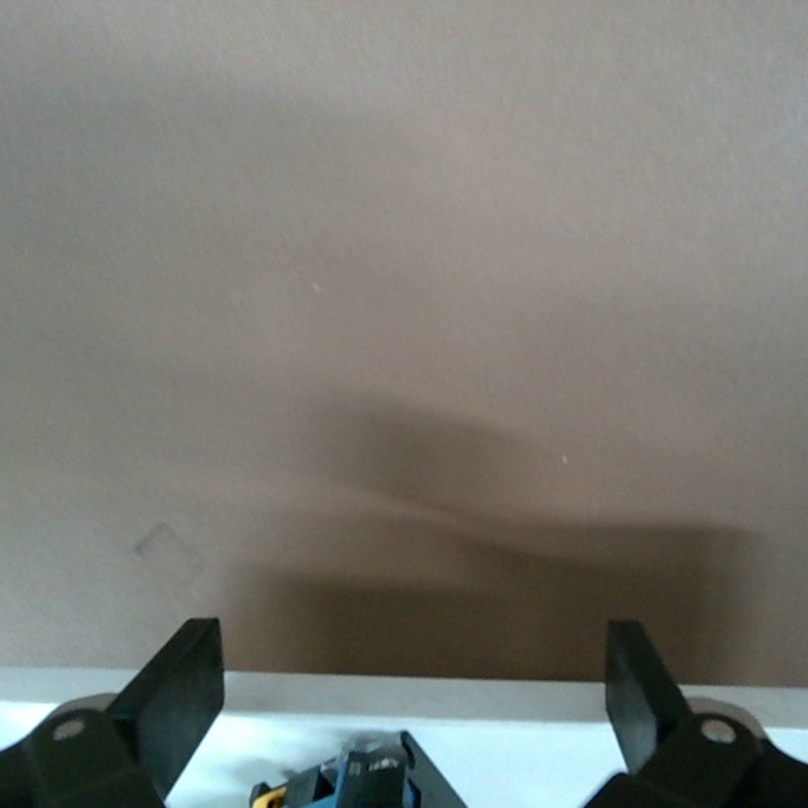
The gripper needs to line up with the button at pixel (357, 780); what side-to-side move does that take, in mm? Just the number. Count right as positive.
-15

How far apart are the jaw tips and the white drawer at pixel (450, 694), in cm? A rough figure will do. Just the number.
2

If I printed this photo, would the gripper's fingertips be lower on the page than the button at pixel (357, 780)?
no

